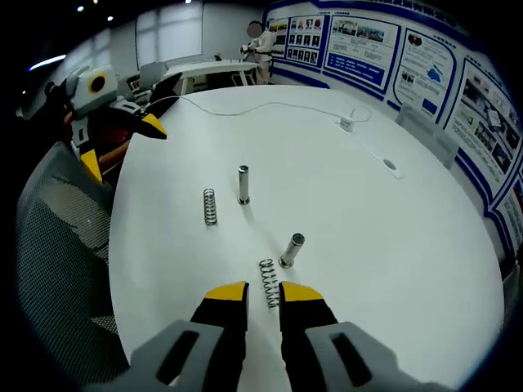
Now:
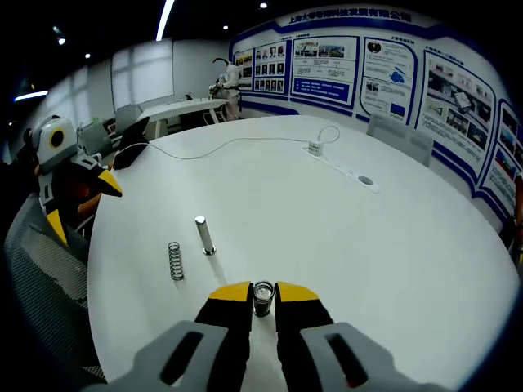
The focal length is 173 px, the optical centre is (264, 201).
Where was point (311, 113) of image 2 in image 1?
[343, 89]
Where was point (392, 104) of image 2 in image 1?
[425, 100]
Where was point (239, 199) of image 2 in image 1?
[274, 158]
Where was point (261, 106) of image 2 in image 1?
[292, 75]
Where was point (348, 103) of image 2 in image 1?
[381, 87]
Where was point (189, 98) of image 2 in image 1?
[219, 59]
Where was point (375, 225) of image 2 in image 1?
[392, 206]
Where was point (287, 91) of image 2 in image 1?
[320, 64]
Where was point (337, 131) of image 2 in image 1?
[369, 112]
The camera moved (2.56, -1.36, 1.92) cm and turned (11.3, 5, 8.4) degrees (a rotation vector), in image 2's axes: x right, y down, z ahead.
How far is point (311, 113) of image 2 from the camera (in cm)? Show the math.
Same point in image 1: (343, 89)
Lens distortion: too large to triangulate
Depth by eye ≈ 238.0 cm
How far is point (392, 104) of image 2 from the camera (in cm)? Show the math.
Same point in image 1: (425, 100)
Lens distortion: too large to triangulate
Depth by eye ≈ 131.2 cm
